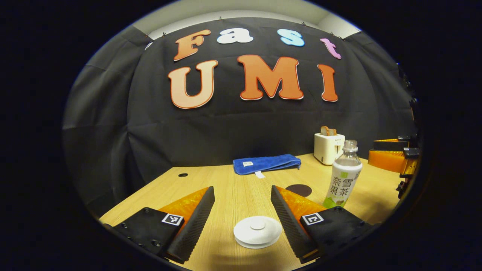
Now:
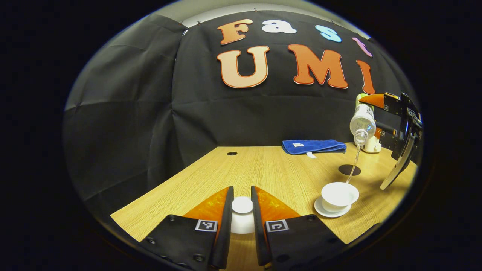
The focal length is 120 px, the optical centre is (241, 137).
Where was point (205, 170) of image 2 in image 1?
[155, 193]
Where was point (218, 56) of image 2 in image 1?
[169, 74]
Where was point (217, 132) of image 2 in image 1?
[170, 153]
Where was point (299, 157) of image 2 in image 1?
[247, 178]
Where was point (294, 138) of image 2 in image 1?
[246, 156]
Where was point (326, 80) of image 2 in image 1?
[277, 92]
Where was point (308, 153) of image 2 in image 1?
[257, 173]
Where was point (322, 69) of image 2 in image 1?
[273, 81]
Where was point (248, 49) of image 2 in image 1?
[197, 65]
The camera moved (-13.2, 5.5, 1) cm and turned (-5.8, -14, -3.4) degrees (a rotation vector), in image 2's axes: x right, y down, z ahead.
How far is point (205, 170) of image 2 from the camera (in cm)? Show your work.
Same point in image 1: (155, 193)
Lens distortion: too large to triangulate
Depth by eye ≈ 44.4 cm
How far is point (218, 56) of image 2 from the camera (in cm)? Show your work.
Same point in image 1: (169, 74)
Lens distortion: too large to triangulate
Depth by eye ≈ 58.3 cm
